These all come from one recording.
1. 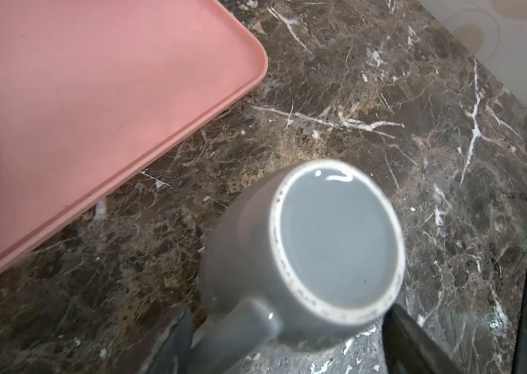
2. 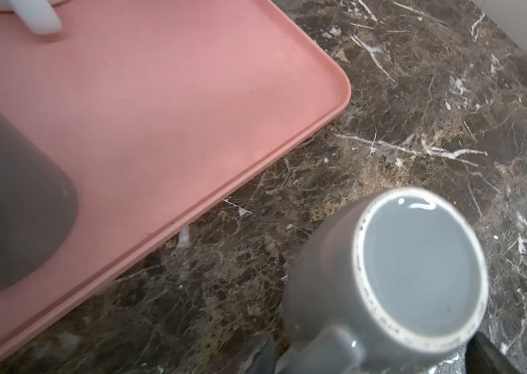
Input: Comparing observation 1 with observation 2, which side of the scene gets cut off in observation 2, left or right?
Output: Right.
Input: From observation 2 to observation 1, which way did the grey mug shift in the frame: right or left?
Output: Left.
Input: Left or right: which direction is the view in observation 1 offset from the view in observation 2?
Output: Right.
